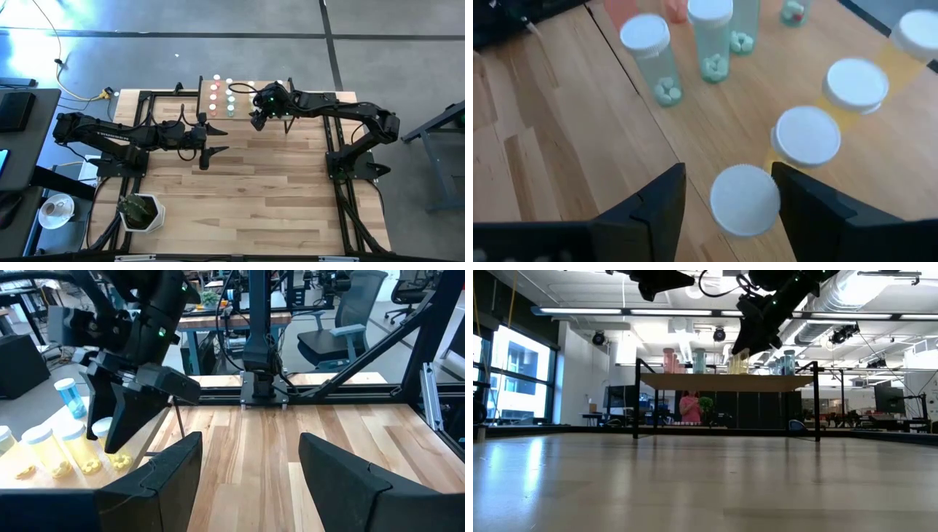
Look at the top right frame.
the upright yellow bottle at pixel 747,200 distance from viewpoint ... 8 centimeters
